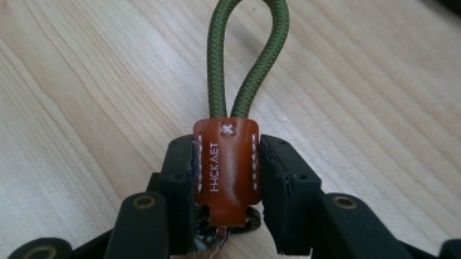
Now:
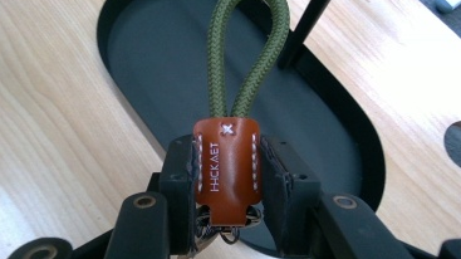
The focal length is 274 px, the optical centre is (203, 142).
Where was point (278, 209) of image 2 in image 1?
on the gripper
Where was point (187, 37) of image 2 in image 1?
out of view
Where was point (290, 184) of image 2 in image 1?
on the gripper
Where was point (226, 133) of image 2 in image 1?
moved
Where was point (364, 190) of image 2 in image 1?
out of view
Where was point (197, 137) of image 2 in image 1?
on the gripper
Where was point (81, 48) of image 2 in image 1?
out of view
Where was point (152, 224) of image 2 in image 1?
on the gripper
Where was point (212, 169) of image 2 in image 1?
moved
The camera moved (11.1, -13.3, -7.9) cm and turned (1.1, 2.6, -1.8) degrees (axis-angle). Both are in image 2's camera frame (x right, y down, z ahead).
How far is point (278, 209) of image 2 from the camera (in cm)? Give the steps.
In image 1: it moves with the camera, so can't triangulate
Depth by eye ~ 8.2 cm
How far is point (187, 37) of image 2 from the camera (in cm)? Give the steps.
In image 1: out of view, so can't triangulate
Depth by eye ~ 27.0 cm
